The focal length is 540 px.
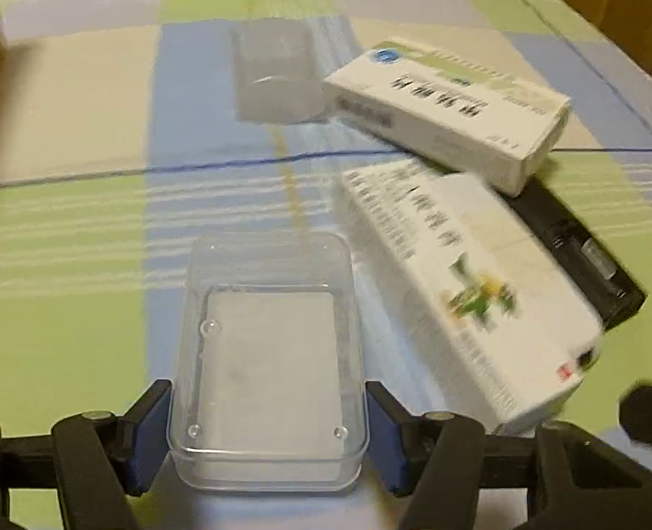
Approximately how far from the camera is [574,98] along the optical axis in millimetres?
362

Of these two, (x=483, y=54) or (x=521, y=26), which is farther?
(x=521, y=26)

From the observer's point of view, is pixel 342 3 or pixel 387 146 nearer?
pixel 387 146

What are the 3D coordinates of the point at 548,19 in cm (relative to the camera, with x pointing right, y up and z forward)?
(23.1, 24.6, 47.0)

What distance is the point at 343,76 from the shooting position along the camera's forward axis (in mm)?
282

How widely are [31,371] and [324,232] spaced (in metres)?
0.133

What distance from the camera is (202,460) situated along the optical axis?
14.9 centimetres

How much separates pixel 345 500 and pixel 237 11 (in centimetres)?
36.1

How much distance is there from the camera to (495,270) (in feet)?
0.646

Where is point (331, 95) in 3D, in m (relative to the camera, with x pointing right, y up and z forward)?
(0.004, 0.094, 0.286)

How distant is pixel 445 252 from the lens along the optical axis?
0.200 metres

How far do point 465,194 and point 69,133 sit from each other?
20.8 centimetres

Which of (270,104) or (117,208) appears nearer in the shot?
(117,208)

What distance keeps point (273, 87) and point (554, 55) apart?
26.3 cm

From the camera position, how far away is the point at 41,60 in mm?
311

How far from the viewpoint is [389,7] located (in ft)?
1.377

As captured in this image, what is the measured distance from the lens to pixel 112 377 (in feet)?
0.573

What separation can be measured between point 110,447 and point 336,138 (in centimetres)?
21.8

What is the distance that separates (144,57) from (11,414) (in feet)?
0.825

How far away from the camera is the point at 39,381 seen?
0.551 ft

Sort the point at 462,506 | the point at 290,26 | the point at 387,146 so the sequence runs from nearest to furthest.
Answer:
the point at 462,506
the point at 387,146
the point at 290,26

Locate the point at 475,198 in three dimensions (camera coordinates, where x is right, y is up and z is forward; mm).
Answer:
(70, 31, 241)

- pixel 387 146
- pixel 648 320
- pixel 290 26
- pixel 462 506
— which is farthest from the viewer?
pixel 290 26
